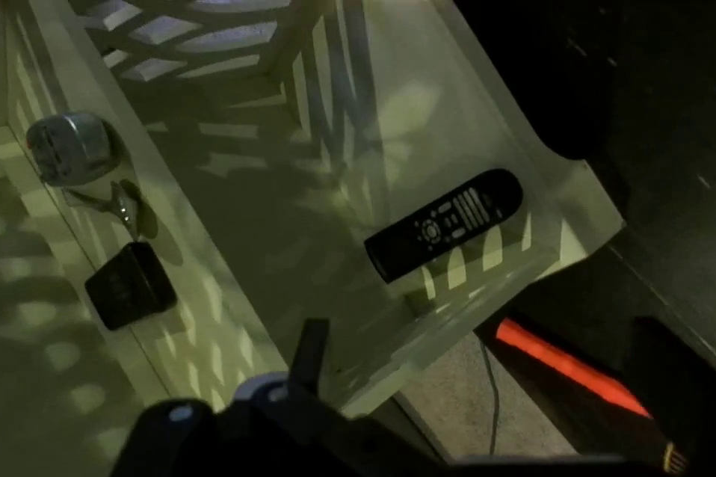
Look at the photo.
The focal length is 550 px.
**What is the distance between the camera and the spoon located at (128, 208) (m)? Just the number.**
0.366

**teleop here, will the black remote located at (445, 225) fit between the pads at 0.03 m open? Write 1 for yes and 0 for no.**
0

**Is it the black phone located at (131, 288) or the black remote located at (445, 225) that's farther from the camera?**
black remote

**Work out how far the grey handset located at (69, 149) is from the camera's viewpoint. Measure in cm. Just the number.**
35.0

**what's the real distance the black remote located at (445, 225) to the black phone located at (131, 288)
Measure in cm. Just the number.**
31.6

